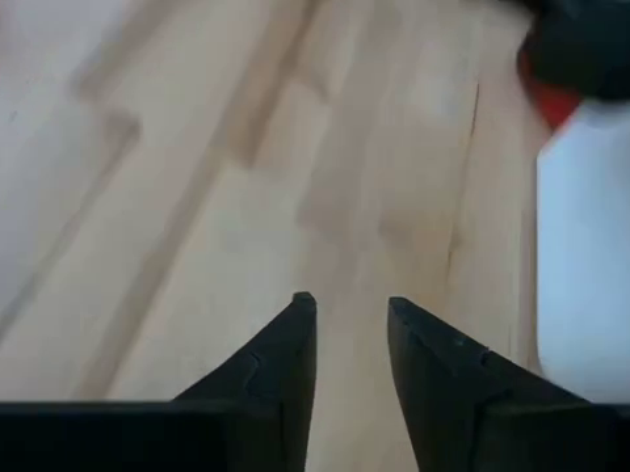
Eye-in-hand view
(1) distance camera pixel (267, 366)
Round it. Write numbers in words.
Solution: seven centimetres
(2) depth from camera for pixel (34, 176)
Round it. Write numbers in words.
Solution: nineteen centimetres
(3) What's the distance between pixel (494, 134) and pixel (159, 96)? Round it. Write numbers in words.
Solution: twenty-two centimetres
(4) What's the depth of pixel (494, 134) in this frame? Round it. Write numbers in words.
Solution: twenty-nine centimetres
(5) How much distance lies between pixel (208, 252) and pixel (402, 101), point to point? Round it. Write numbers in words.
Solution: seventeen centimetres
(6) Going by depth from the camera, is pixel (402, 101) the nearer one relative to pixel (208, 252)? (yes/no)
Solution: no
